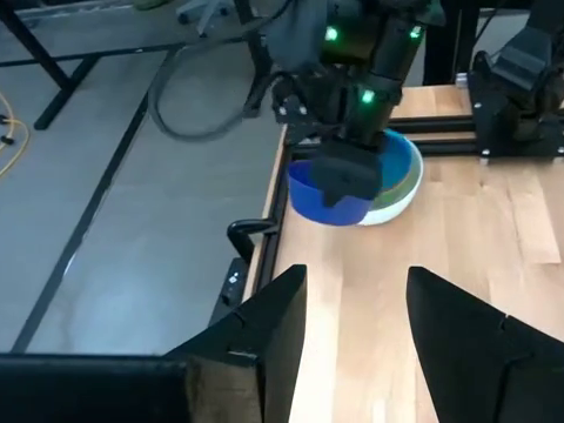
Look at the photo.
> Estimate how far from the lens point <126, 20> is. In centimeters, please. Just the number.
305.2
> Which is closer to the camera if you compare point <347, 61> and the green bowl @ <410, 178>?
point <347, 61>
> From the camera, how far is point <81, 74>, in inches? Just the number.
105.9
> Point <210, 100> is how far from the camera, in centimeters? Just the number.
223.4
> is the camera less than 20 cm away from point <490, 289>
No.
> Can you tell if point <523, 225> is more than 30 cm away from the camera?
Yes.
